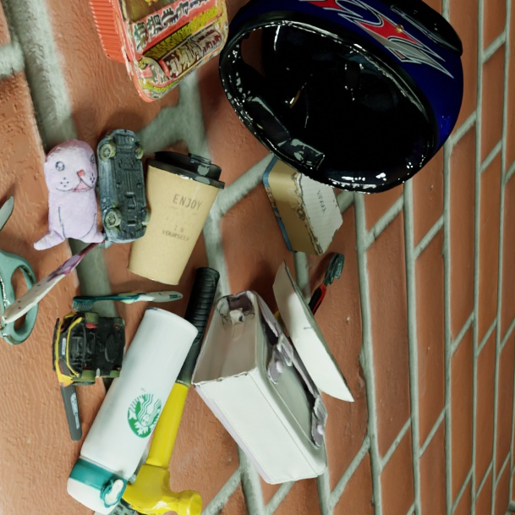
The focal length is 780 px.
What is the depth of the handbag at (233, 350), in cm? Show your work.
Edges: (244, 297), (244, 373)
True span across the line of sight: about 10.8 cm
Span in the image = 373 - 297 = 76 px
Depth = focal length * true span / span in the image = 780 * 10.8 / 76 = 110.8 cm
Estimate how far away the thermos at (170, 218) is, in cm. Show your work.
Edges: (189, 153), (165, 284)
True span across the line of sight: about 14.8 cm
Span in the image = sqrt((189 - 165)^2 + (284 - 153)^2) = 133 px
Depth = focal length * true span / span in the image = 780 * 14.8 / 133 = 86.8 cm
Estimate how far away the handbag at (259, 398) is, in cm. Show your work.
Edges: (215, 307), (324, 472)
True span across the line of sight: about 23.6 cm
Span in the image = sqrt((324 - 215)^2 + (472 - 307)^2) = 198 px
Depth = focal length * true span / span in the image = 780 * 23.6 / 198 = 93.0 cm
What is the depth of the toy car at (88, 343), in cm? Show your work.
Edges: (88, 311), (88, 385)
True span across the line of sight: about 7.6 cm
Span in the image = 385 - 311 = 74 px
Depth = focal length * true span / span in the image = 780 * 7.6 / 74 = 80.1 cm
